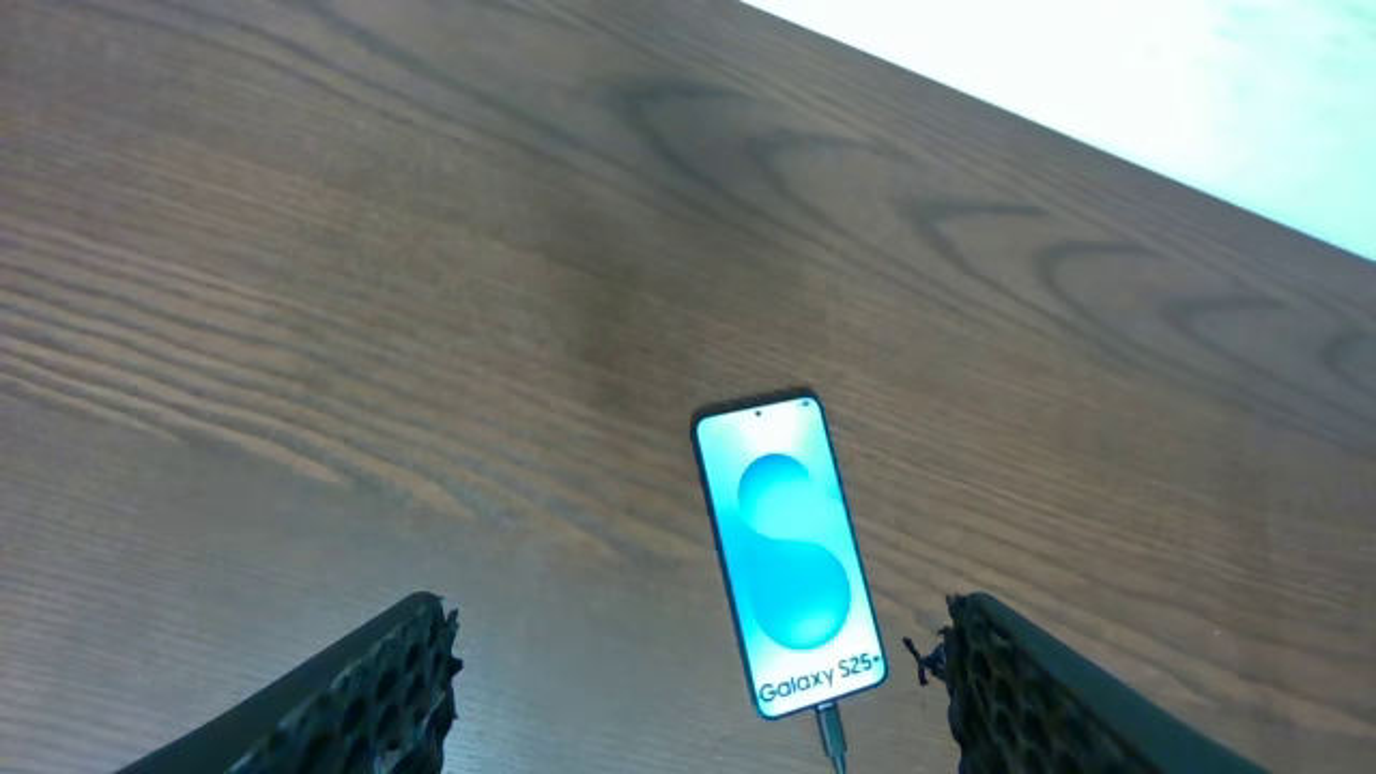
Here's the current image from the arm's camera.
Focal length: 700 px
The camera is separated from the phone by 0.359 metres.
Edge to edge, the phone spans 0.073 metres.
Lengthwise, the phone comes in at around 0.160 metres.
